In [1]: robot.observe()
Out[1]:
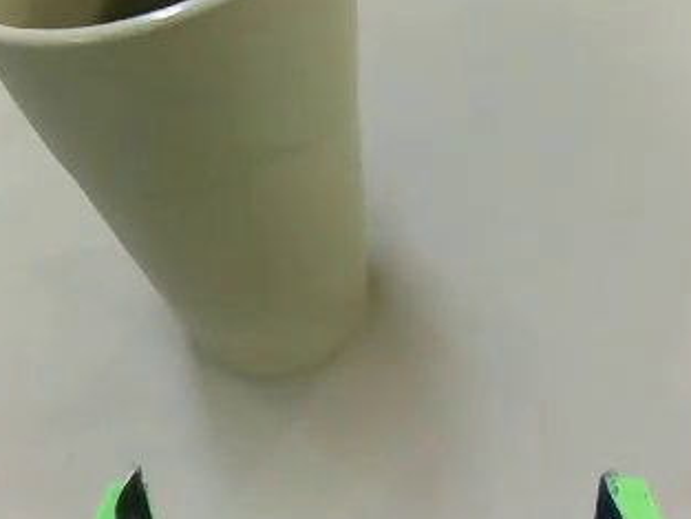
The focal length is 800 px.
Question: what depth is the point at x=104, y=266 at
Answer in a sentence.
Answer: That's 11.7 inches.

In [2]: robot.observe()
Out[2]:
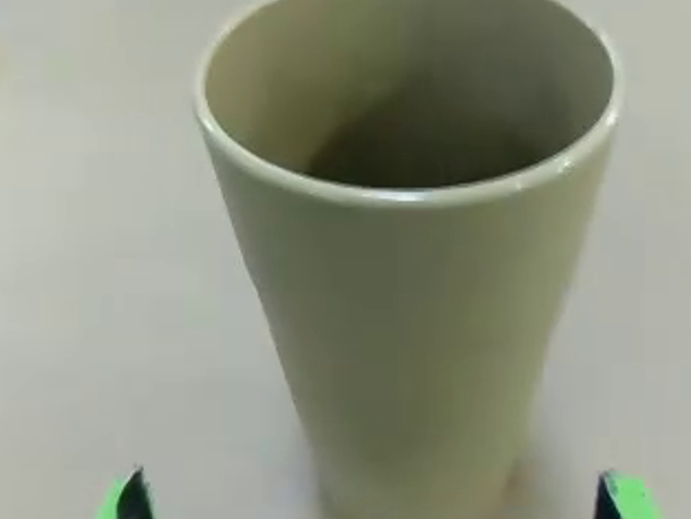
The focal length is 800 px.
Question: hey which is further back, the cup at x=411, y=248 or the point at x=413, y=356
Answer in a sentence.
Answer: The point at x=413, y=356 is further away.

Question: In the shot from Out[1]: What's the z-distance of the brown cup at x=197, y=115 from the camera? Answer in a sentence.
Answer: Its depth is about 5.9 inches.

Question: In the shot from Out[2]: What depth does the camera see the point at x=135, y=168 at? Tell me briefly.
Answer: 15.4 inches.

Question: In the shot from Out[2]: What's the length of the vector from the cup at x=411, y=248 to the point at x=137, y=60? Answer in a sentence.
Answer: I get 14.7 inches.

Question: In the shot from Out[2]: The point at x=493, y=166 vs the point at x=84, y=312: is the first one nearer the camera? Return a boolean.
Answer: true

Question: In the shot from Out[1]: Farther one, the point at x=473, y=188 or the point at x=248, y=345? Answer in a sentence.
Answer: The point at x=473, y=188 is further away.

